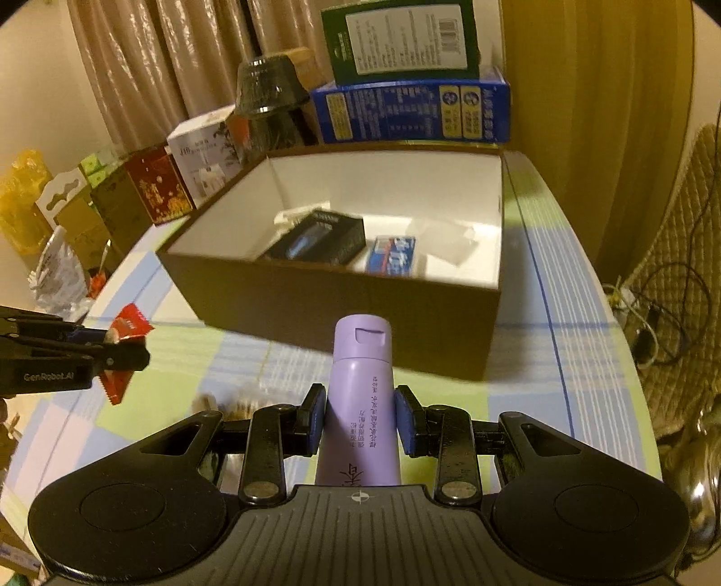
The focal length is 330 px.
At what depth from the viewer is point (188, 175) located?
0.531 metres

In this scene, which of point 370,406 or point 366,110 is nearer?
point 370,406

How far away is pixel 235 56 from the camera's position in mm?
1092

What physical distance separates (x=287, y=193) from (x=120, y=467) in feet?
1.641

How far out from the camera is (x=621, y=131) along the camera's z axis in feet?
1.577

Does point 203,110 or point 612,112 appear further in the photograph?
point 203,110

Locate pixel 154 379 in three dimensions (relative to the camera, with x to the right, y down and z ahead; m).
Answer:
(-0.245, 0.081, 0.345)

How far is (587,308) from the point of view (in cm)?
30.9

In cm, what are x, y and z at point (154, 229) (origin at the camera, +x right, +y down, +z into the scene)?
(-44.0, -17.9, 61.4)

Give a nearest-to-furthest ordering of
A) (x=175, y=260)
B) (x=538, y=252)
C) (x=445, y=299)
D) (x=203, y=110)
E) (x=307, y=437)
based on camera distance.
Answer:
(x=307, y=437) < (x=445, y=299) < (x=175, y=260) < (x=538, y=252) < (x=203, y=110)

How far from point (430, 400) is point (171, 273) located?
11.64 inches

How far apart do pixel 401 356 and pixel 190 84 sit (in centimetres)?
161.8

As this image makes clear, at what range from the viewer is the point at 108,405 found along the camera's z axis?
1.062 feet

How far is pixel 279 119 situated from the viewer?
450mm

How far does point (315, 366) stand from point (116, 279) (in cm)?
47.2

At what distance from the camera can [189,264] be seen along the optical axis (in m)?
0.298

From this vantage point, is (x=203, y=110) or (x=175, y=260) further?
(x=203, y=110)

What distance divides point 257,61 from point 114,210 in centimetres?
98.3

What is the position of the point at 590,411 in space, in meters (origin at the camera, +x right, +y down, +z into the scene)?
(0.203, 0.087, 0.236)

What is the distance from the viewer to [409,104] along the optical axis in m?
0.391

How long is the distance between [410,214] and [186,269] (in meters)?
0.302

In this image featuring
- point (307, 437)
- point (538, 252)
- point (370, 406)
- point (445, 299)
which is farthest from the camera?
point (538, 252)

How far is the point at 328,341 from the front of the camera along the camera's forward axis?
1.028 feet
